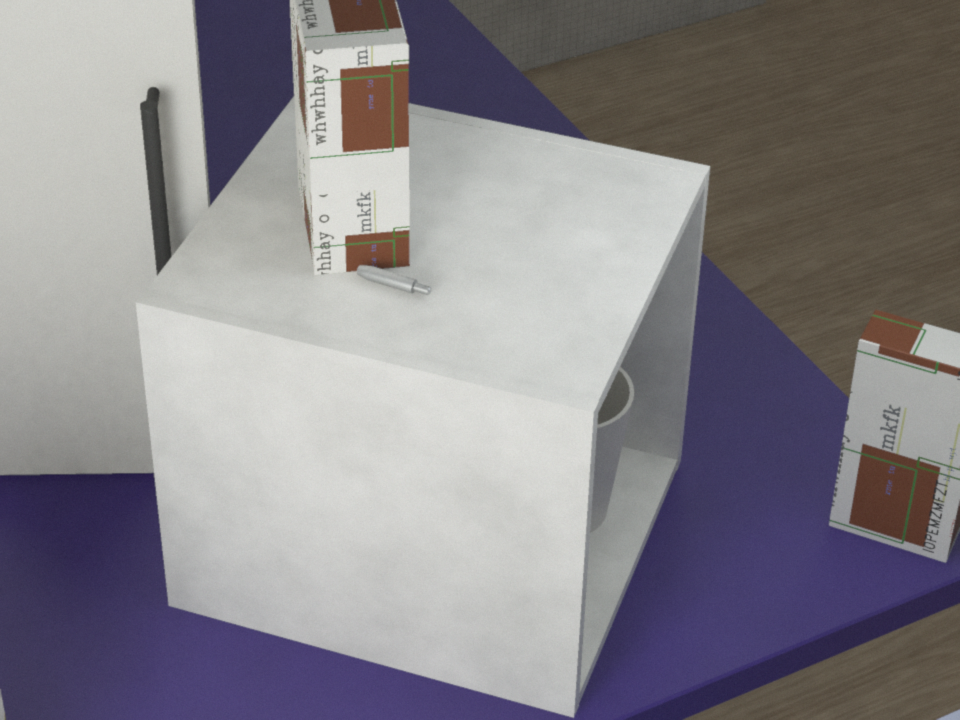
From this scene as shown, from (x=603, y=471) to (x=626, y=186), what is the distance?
8.05 inches

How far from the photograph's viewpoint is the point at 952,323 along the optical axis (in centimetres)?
326.7

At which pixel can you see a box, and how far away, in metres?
(352, 132), 1.309 metres

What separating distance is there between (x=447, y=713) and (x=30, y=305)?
40.0cm

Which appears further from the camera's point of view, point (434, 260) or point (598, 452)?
point (598, 452)

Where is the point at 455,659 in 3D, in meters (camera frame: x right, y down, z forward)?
(-0.016, 0.198, 1.453)

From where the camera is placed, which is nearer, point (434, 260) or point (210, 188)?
point (434, 260)

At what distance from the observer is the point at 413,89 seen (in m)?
2.023

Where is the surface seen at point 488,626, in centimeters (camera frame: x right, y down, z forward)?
(0.5, 17.2, 142.2)

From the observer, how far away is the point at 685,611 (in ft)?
5.000

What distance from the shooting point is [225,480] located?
4.663 feet

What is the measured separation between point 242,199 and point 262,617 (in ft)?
0.938

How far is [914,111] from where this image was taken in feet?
12.140

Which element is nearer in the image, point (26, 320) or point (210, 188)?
point (26, 320)

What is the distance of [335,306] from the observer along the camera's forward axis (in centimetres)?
134.9

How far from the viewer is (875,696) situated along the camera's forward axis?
8.873 ft

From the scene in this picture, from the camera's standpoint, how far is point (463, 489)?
1352mm

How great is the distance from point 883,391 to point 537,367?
305mm
